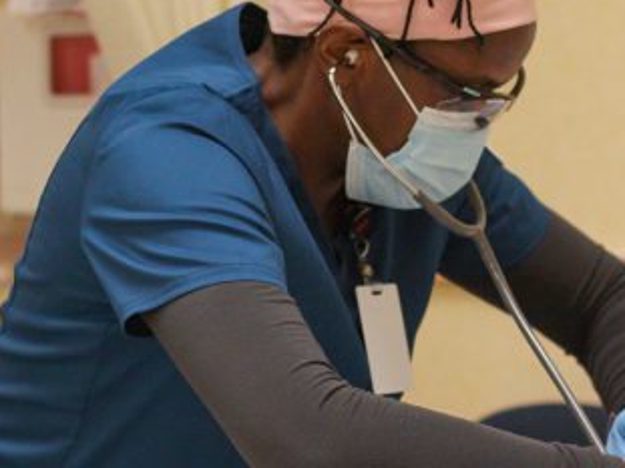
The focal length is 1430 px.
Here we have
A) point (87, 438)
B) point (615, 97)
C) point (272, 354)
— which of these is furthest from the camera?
point (615, 97)

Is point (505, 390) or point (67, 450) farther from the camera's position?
point (505, 390)

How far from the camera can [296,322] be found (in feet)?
3.49

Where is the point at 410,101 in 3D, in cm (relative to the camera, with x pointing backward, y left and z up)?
(-127, -9, 12)

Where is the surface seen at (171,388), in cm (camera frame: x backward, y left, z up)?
(-130, 12, -14)

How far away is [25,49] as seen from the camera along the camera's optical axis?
285 cm

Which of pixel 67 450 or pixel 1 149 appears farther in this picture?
pixel 1 149

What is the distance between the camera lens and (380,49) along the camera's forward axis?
1255mm

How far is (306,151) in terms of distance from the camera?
1.33 meters

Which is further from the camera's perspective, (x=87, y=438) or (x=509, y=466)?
(x=87, y=438)

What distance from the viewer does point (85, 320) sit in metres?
1.27

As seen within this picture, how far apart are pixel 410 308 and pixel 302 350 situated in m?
0.50

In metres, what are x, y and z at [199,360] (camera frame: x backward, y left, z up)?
(-1.06, 0.08, -0.09)

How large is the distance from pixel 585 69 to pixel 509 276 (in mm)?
824

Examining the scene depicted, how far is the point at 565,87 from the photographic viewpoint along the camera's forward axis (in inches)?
93.6

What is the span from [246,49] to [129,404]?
35 cm

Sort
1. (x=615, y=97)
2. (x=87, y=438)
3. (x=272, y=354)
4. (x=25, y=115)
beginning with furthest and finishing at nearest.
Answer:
(x=25, y=115), (x=615, y=97), (x=87, y=438), (x=272, y=354)

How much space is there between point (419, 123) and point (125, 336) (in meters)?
0.32

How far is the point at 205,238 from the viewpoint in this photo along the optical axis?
3.57 ft

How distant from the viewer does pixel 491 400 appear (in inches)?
98.3

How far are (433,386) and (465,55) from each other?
1.36 meters

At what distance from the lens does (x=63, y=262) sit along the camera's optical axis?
126cm

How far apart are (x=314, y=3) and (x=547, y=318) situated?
0.57 meters
